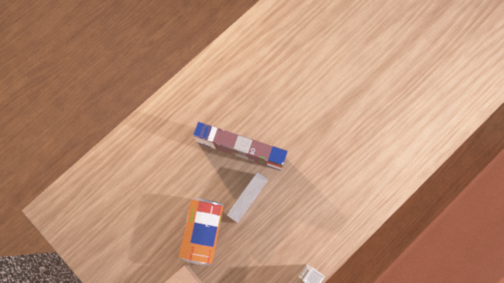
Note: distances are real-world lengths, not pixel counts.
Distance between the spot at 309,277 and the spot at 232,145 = 283 mm
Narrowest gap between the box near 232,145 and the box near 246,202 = 23 mm
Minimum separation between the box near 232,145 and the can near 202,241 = 103 mm
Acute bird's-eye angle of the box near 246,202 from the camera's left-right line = 55 degrees
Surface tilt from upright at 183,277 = 90 degrees
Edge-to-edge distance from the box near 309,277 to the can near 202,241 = 171 mm
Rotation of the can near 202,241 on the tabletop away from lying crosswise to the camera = 79 degrees
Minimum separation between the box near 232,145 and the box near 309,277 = 194 mm
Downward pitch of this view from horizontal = 79 degrees
